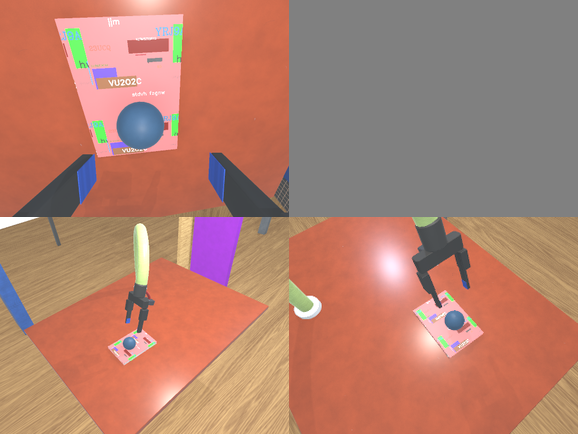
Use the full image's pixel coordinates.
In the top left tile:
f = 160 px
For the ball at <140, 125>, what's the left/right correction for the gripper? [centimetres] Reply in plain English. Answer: For the fingers to line up with the ball at <140, 125>, the hand should shift 1.6 cm to the left.
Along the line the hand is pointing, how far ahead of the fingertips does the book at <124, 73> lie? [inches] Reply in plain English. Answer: The gripper's remaining advance to be level with the book at <124, 73> is 4.3 in.
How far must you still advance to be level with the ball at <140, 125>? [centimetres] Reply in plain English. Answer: The remaining forward travel before the fingers are even with the ball at <140, 125> is 7.1 cm.
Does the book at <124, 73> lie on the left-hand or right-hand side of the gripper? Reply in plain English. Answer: The book at <124, 73> is positioned to the gripper's left.
